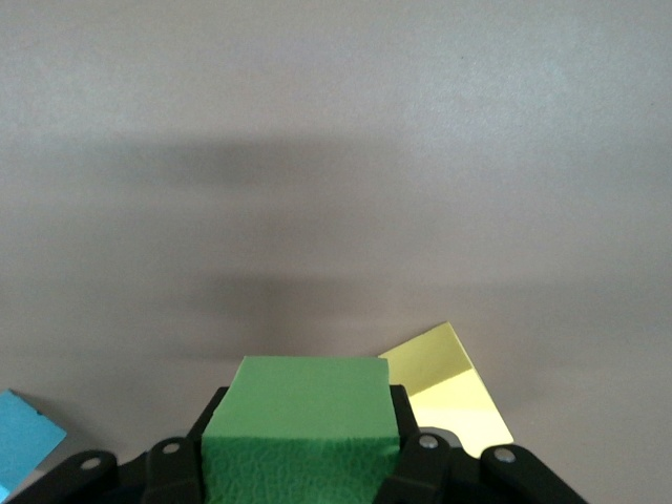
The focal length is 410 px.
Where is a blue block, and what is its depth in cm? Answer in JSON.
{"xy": [28, 436], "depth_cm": 32.3}
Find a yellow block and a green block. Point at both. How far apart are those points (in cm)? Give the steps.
Yellow block: at (448, 396), depth ≈ 24.2 cm
Green block: at (301, 431), depth ≈ 11.8 cm
Difference in the image plane ≈ 8.4 cm
Depth difference = 24.2 - 11.8 = 12.4 cm
Total distance = √(difference in the image plane² + depth difference²) = √(8.4² + 12.4²) = 15.0 cm
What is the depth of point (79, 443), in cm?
34.8
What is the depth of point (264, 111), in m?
0.260
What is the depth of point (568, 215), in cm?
26.7
